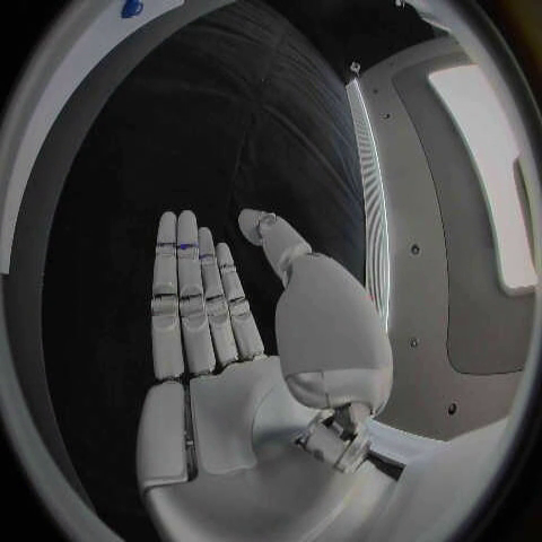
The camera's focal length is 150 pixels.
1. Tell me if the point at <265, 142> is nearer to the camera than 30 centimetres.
no
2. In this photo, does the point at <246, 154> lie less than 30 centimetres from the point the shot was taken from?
no
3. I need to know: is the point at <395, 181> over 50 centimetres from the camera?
yes
